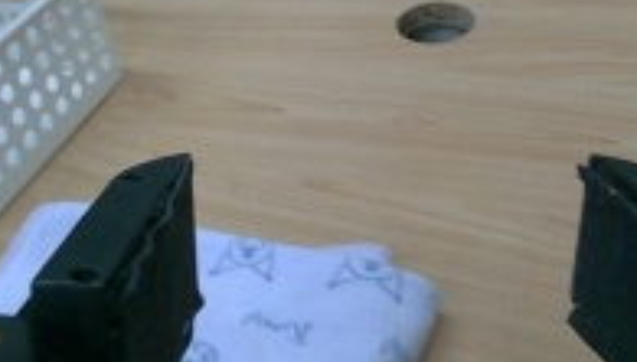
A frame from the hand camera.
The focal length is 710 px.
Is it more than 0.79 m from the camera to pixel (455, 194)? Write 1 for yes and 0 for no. 0
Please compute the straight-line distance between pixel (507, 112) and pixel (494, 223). 0.079 m.
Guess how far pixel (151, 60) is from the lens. 0.460 m.
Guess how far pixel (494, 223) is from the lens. 0.315 m.
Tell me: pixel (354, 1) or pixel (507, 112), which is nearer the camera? Pixel (507, 112).
